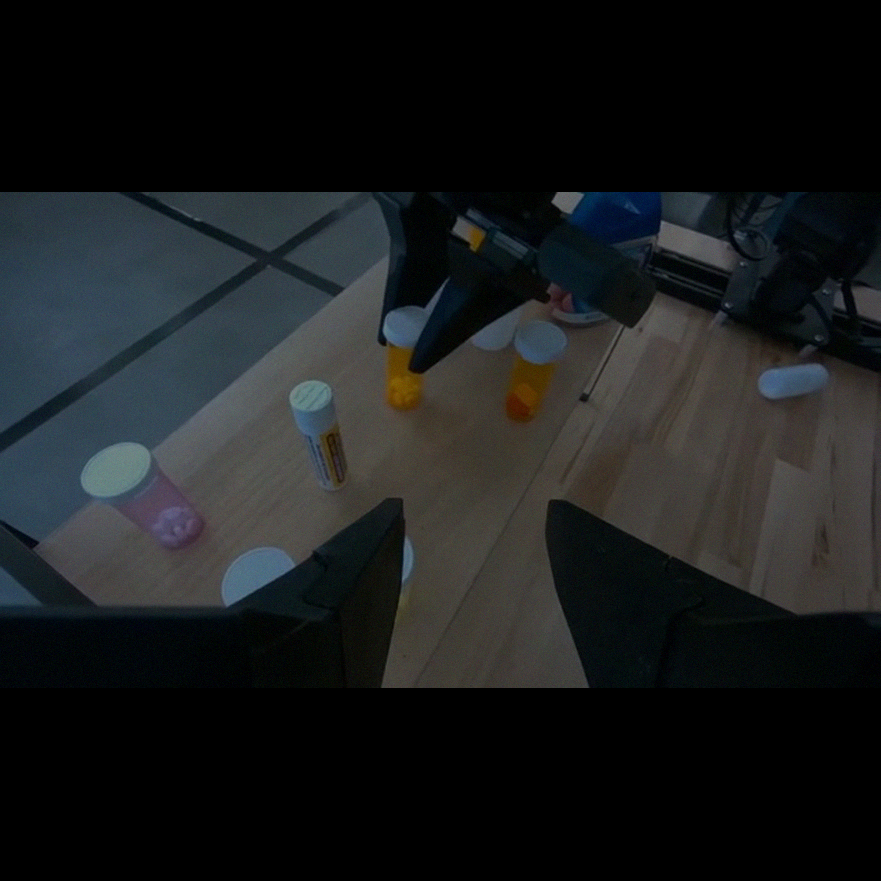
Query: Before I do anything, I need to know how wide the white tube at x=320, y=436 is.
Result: 1.7 cm
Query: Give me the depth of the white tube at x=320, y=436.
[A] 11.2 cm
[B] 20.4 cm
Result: B
